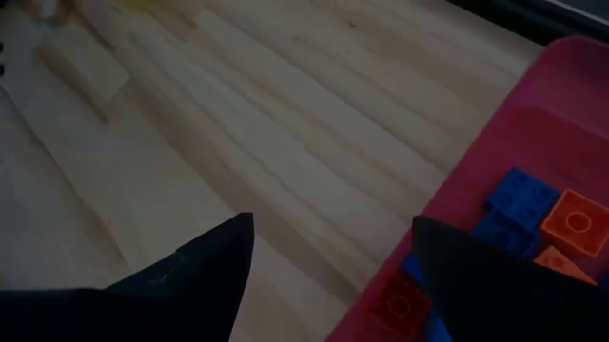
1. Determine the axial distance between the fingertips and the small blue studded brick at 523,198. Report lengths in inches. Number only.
3.7
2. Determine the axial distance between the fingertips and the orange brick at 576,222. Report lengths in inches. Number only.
3.1
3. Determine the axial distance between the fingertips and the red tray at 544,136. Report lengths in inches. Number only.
5.2
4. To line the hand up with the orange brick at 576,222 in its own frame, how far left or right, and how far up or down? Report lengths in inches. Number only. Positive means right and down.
6.4, 1.7
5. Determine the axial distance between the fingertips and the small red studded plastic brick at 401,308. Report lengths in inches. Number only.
2.8
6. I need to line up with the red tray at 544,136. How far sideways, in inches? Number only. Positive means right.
6.6
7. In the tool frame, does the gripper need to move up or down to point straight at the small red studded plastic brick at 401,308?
down
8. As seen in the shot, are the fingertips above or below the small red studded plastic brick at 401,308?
above
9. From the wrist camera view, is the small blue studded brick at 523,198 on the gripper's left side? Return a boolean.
false
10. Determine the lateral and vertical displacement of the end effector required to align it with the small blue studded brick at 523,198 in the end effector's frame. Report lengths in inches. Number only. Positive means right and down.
5.4, 1.3
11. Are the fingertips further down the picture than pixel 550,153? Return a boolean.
true
